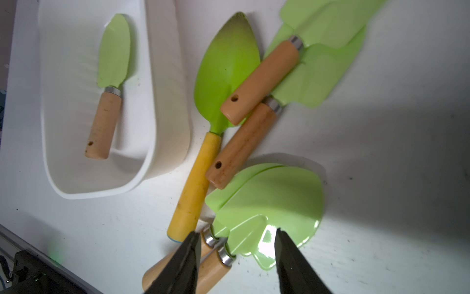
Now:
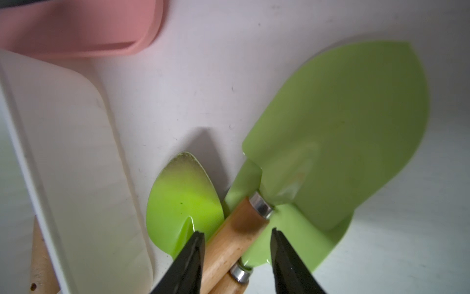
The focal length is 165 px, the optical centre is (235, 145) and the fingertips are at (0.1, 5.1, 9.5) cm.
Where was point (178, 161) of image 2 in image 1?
[231, 22]
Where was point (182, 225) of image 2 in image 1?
[223, 91]
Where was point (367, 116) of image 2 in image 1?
out of view
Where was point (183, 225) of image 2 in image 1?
[223, 91]
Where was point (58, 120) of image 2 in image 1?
out of view
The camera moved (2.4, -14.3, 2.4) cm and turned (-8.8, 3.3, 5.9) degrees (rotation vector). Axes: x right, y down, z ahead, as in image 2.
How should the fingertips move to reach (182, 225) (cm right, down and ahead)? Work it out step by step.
Same point in image 1: (223, 91)
Lens distortion: small
Corrected for the turn = (223, 91) rotated by (8.8, -3.3, -5.9) degrees = (205, 63)
Disparity in y = 63 - 225 = -162 px
Pixels from centre = 63 - 145 = -82 px
Depth = (focal length × move down - pixels from centre × move ahead) / disparity = (165 × (-14.3) - (-82) × 2.4) / (-162) = (-2359.5 - (-196.8)) / (-162) = -2162.7 / (-162) = 13.3 cm
Right of the camera ≈ -4.2 cm
Down from the camera ≈ 6.0 cm
From the fingertips = (right, down, depth) - fingertips = (-4.2, 6.0, 13.3) - (0.1, 5.1, 9.5) = (-4.3, 0.9, 3.8) cm
Would the fingertips close on that exact spot? no
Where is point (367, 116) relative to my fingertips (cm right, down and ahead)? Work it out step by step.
Same point in image 1: out of view, so can't triangulate
Depth ≈ 9.1 cm
Right of the camera = (x - centre x) × depth / focal length = (367 - 235) × 9.1 / 165 = 7.3 cm
Down from the camera = (y - centre y) × depth / focal length = (116 - 145) × 9.1 / 165 = -1.6 cm
From the fingertips = (right, down, depth) - fingertips = (7.3, -1.6, 9.1) - (0.1, 5.1, 9.5) = (7.2, -6.7, -0.4) cm
Would the fingertips close on that exact spot? no
